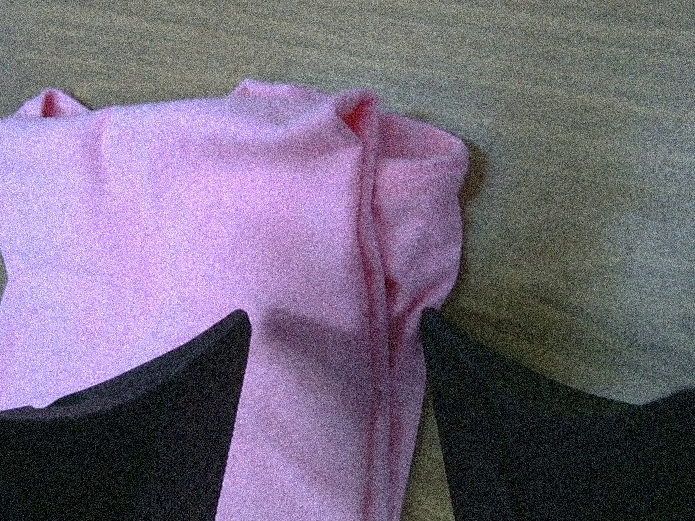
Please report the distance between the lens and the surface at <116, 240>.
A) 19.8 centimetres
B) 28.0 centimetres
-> A
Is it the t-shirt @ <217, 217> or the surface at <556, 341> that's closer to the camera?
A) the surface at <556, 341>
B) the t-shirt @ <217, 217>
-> A
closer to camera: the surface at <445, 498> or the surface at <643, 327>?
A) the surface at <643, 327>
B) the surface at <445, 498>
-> A
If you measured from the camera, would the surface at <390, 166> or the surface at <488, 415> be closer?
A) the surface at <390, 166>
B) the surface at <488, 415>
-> B
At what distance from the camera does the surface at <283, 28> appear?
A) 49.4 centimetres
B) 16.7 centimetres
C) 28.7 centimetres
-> B
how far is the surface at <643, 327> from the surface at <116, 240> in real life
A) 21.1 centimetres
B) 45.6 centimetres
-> A
